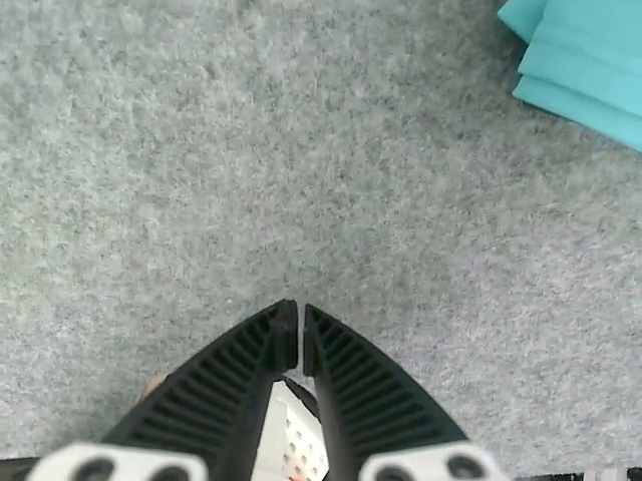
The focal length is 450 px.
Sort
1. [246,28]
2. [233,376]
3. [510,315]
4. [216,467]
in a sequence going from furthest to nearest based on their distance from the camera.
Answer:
[510,315], [246,28], [233,376], [216,467]

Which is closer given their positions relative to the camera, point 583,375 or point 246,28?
point 246,28

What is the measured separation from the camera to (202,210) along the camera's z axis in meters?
0.22

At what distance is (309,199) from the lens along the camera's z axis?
0.713ft

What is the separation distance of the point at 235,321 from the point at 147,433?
0.16 m

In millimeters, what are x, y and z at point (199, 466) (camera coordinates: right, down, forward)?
(-21, 35, 71)

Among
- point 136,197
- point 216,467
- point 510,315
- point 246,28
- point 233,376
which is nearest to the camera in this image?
point 216,467

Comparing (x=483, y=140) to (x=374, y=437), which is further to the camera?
(x=483, y=140)

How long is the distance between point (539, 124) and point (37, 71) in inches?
8.75

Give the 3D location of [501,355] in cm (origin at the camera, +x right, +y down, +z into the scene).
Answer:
(9.4, 6.3, 25.1)

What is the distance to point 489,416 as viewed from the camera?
0.27 metres

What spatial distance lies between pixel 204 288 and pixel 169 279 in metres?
0.02

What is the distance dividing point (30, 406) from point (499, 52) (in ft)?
1.01

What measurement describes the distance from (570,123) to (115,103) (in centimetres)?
20.4

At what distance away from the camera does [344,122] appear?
0.670 feet

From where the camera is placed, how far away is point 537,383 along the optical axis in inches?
10.14

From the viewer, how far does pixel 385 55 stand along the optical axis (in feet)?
0.64

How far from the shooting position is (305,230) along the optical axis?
22.3 cm

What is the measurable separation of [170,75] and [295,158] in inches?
2.53

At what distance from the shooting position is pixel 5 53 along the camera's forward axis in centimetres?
19.2

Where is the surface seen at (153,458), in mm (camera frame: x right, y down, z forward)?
(-28, 34, 72)

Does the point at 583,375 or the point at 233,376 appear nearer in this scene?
the point at 233,376

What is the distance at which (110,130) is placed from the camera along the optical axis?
8.07 inches
